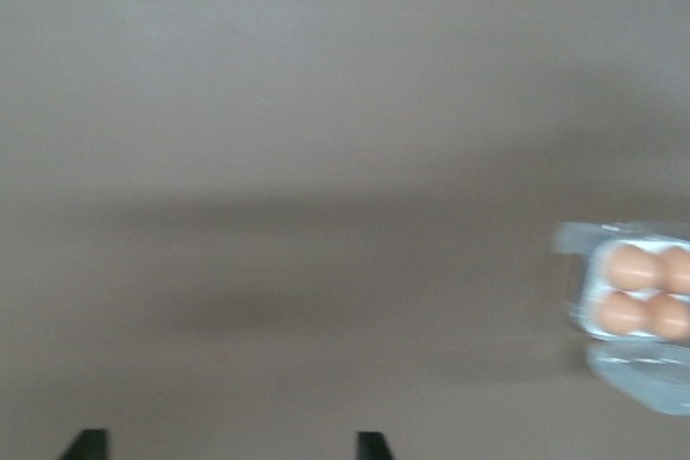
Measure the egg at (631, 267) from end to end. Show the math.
Physical size ≈ 5.2 cm
Endpoints: (605, 267), (662, 267)
Size in the image = 662 - 605 = 57 px
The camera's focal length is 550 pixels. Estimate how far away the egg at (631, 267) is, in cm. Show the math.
Depth = focal length × physical size / size in the image = 550 × 5.2 / 57 = 50.2 cm
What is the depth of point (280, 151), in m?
0.48
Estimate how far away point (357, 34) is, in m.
0.46
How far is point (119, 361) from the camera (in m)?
0.53
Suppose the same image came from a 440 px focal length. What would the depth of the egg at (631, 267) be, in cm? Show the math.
Depth = focal length × physical size / size in the image = 440 × 5.2 / 57 = 40.1 cm
